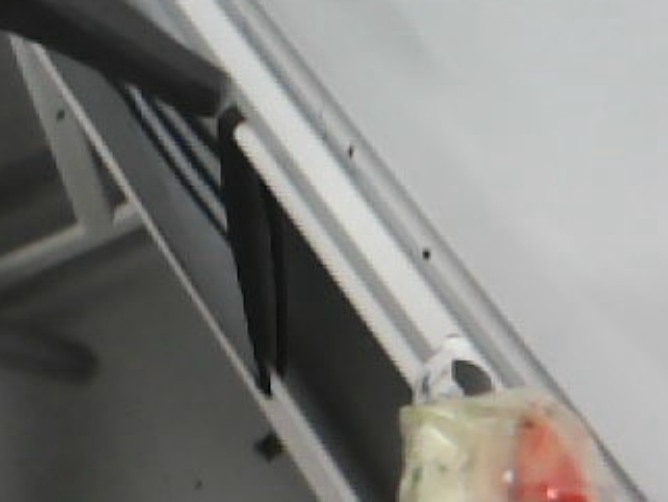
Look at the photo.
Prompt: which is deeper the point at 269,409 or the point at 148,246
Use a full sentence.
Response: When the point at 269,409 and the point at 148,246 are compared by camera distance, the farther is the point at 148,246.

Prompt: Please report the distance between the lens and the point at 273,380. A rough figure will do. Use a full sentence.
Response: In camera coordinates, the point at 273,380 has a depth of 0.70 metres.

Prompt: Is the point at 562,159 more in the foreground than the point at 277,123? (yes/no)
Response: Yes

